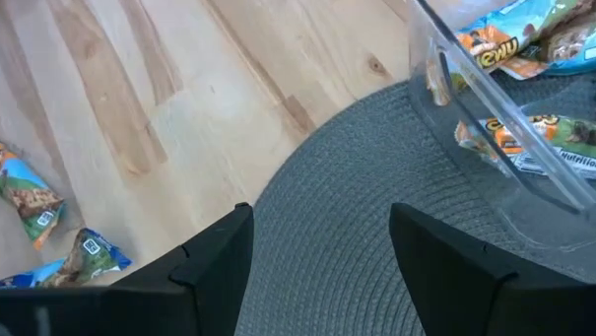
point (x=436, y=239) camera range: 7.7 centimeters
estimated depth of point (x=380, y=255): 20.4 centimeters
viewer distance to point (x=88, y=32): 30.9 centimeters
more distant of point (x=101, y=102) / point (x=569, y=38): point (x=101, y=102)
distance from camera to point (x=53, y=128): 29.1 centimeters
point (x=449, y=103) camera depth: 20.5 centimeters
